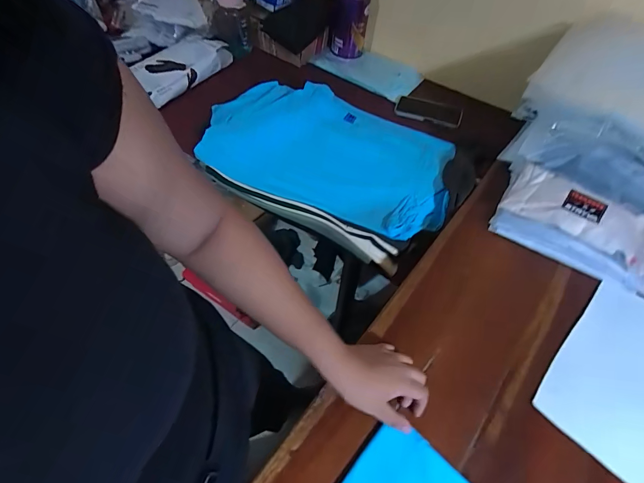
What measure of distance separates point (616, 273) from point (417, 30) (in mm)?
834

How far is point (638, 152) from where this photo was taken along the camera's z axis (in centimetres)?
56.9

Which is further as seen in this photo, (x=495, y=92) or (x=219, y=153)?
(x=495, y=92)

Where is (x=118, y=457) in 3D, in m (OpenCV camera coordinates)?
(-0.118, 0.125, 0.207)

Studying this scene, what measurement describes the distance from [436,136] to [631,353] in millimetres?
598

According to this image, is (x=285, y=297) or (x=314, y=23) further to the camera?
(x=314, y=23)

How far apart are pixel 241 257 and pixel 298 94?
0.65 meters

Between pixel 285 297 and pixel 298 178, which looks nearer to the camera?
pixel 285 297

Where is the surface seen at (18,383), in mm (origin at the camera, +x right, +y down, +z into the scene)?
(-170, 79, 200)

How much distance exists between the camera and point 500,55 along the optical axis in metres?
1.02

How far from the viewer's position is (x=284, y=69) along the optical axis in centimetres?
110.0

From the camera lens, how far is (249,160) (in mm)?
812

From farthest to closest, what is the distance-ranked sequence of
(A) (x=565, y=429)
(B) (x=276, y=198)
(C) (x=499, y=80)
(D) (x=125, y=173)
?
(C) (x=499, y=80)
(B) (x=276, y=198)
(A) (x=565, y=429)
(D) (x=125, y=173)

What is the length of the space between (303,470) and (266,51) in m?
1.08

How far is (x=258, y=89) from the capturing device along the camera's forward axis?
0.92 metres

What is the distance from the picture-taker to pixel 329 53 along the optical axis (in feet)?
3.55

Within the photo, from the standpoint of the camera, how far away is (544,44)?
36.41 inches

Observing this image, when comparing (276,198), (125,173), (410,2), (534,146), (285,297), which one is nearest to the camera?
(125,173)

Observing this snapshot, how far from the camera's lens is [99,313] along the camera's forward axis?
21.3cm

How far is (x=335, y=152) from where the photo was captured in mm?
850

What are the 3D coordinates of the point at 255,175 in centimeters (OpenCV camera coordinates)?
(-14.7, -14.6, 78.5)

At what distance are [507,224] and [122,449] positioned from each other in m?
0.63

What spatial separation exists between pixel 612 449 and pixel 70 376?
0.61m
